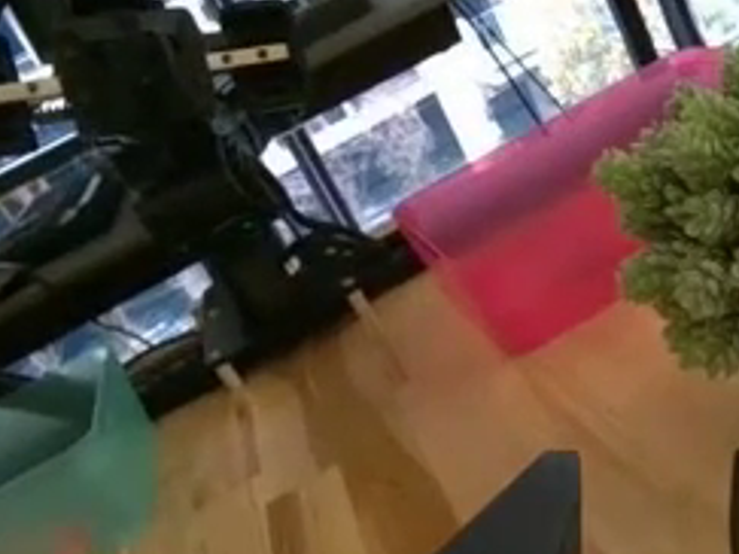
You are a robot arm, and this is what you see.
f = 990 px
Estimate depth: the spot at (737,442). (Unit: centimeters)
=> ~38.2 centimeters
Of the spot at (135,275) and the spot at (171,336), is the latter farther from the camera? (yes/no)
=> no
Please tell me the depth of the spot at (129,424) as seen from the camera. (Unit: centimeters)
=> ~67.3 centimeters
